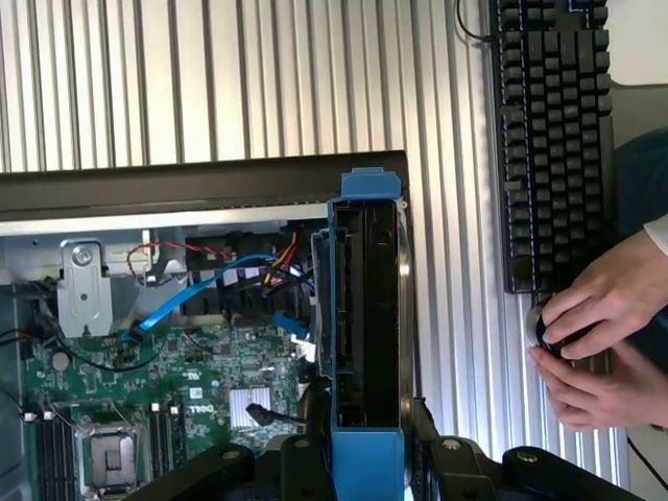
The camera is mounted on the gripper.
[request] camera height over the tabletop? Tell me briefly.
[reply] The camera is 0.479m above the tabletop.
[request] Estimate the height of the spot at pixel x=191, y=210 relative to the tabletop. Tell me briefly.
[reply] Relative to the tabletop, the height of the spot at pixel x=191, y=210 is 0.172m.
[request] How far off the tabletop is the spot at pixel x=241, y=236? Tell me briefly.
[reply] The spot at pixel x=241, y=236 is 0.107m above the tabletop.
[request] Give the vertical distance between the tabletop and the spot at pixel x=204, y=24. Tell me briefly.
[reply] Relative to the tabletop, the height of the spot at pixel x=204, y=24 is 0.000m.
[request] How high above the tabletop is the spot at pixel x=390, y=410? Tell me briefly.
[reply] Relative to the tabletop, the height of the spot at pixel x=390, y=410 is 0.366m.
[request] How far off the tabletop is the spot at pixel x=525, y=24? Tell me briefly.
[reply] The spot at pixel x=525, y=24 is 0.032m above the tabletop.
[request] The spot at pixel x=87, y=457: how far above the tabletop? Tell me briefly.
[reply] The spot at pixel x=87, y=457 is 0.024m above the tabletop.
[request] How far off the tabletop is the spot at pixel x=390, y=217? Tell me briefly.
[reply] Relative to the tabletop, the height of the spot at pixel x=390, y=217 is 0.359m.
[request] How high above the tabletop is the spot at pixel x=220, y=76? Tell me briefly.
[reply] Relative to the tabletop, the height of the spot at pixel x=220, y=76 is 0.000m.
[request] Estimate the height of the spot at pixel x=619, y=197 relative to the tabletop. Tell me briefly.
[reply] The spot at pixel x=619, y=197 is 0.030m above the tabletop.
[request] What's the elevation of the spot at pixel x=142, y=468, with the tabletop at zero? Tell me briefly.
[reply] Measured up from the tabletop, the spot at pixel x=142, y=468 is at 0.024m.
